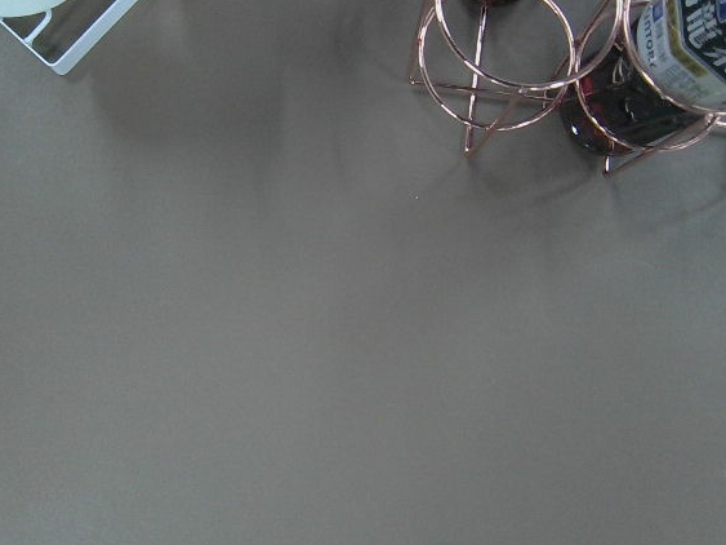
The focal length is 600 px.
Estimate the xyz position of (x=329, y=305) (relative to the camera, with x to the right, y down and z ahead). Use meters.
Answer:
(-0.021, 0.021, 0.374)

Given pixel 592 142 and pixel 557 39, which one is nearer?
pixel 592 142

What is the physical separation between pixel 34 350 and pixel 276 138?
200 mm

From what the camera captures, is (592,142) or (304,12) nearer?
(592,142)

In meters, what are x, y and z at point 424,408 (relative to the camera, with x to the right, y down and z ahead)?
(0.038, 0.084, 0.371)

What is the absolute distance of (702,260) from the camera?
386 millimetres

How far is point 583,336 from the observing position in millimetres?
379

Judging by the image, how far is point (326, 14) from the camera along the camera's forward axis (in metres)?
0.390

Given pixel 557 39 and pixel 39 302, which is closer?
pixel 39 302

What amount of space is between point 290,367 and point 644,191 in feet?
0.821

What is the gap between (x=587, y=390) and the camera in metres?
0.376

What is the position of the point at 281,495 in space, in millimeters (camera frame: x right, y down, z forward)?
(-50, 136, 364)

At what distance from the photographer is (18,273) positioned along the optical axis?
1.204 ft

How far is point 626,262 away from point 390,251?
0.490 feet

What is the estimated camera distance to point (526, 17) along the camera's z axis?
395 mm

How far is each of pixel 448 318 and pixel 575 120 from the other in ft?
0.460

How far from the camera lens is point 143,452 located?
14.26 inches

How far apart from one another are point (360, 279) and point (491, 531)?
0.173 m

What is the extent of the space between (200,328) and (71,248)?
0.095 meters

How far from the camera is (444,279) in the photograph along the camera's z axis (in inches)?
14.88

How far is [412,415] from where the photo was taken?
370mm
